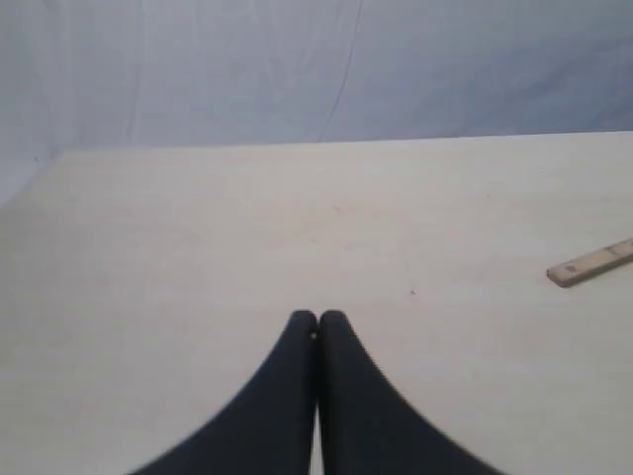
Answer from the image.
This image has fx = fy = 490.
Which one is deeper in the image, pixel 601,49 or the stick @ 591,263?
pixel 601,49
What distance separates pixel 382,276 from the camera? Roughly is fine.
428 mm
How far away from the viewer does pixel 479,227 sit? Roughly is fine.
483 mm
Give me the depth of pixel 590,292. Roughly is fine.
393 mm
